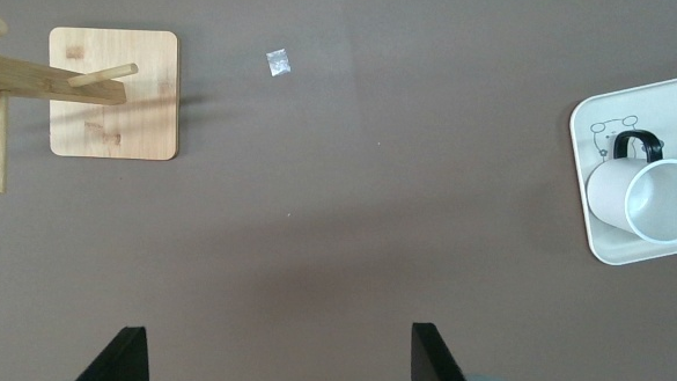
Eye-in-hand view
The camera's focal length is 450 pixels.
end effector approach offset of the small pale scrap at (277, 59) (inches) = 16
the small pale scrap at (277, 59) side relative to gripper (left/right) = left
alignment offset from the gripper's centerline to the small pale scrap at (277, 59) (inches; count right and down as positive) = -1, -6
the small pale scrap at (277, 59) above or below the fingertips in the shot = above
